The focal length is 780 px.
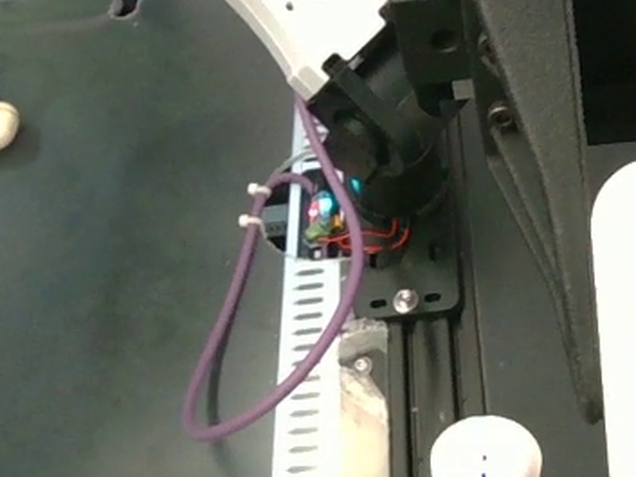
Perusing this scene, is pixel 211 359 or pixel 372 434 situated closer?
pixel 372 434

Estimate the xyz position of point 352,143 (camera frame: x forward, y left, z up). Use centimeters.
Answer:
(44.4, -2.1, 5.4)

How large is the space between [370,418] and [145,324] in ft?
0.569

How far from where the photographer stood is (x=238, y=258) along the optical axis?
567 millimetres

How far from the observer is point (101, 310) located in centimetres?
57.4

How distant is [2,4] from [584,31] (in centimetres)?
75.0

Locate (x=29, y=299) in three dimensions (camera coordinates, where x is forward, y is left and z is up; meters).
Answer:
(0.595, 0.197, -0.041)

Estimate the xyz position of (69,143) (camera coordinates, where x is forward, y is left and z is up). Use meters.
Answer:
(0.672, 0.196, 0.078)

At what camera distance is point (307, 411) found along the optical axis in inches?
19.43

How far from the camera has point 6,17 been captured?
2.584 ft

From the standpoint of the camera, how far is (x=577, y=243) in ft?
0.446

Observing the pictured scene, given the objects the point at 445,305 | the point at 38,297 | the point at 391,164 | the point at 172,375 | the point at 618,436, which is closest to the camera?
the point at 618,436

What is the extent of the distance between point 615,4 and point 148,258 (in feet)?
1.550

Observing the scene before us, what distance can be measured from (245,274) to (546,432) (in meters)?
0.229

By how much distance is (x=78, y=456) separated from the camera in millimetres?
520

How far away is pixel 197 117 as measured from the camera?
2.138ft

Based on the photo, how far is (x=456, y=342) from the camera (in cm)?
49.1

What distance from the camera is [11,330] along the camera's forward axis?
1.918 ft

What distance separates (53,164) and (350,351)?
12.07 inches

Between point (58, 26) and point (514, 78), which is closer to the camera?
point (514, 78)

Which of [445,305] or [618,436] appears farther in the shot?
[445,305]

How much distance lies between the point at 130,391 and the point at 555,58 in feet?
1.463

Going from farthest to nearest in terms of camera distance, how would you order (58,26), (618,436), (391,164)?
1. (58,26)
2. (391,164)
3. (618,436)
